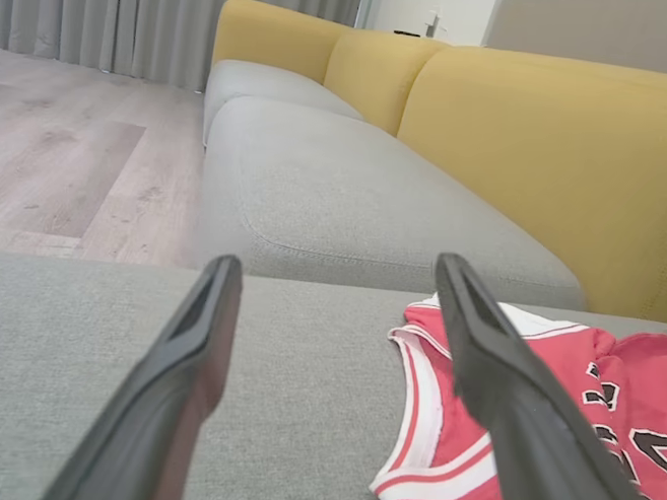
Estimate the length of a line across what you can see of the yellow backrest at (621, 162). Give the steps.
Actual size ≈ 41.2 cm
Edge pixels: (588, 301), (643, 71)
Size in pixels = sqrt((643 - 588)^2 + (301 - 71)^2) = 236 px
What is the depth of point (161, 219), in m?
1.375
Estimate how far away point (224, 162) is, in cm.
94.6
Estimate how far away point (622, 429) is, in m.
0.323
